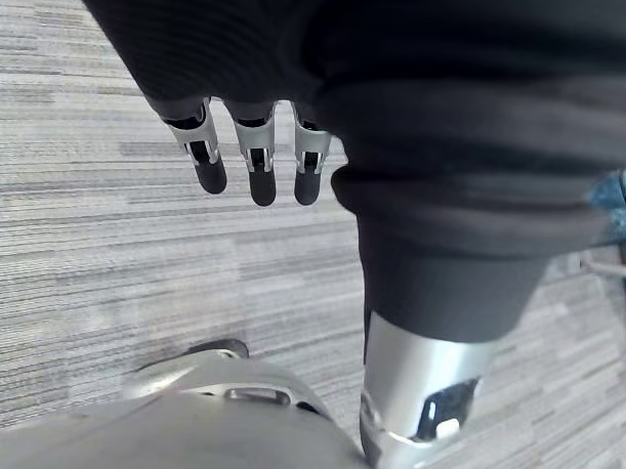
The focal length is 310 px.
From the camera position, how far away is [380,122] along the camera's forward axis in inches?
2.02

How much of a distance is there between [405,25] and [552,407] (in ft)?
3.611

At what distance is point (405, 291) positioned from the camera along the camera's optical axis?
0.217ft

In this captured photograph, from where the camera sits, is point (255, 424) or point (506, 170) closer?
point (506, 170)

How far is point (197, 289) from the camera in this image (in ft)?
1.800

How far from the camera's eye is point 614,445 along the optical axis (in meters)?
0.854

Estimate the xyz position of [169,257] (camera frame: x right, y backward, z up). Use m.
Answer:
(-0.251, -0.546, -0.041)

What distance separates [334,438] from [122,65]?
713 mm

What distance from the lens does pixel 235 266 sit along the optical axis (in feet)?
1.904

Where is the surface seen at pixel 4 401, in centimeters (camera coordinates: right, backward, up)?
(-43.5, -43.1, -23.7)

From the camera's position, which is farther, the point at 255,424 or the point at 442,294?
the point at 255,424

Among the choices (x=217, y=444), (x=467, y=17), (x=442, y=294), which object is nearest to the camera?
(x=467, y=17)

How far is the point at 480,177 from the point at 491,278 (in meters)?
0.021

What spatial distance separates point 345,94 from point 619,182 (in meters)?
0.954

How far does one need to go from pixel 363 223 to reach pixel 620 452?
1.366 metres

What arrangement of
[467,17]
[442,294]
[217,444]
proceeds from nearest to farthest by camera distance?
[467,17], [442,294], [217,444]

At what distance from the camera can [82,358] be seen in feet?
1.555

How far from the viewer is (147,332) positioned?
1.673 ft

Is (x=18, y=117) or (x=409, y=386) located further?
(x=18, y=117)

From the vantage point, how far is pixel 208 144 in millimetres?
148

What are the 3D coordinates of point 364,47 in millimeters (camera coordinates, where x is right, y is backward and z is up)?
(8, -47, 28)

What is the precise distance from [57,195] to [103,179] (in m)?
0.069

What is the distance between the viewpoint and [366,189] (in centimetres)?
6.2
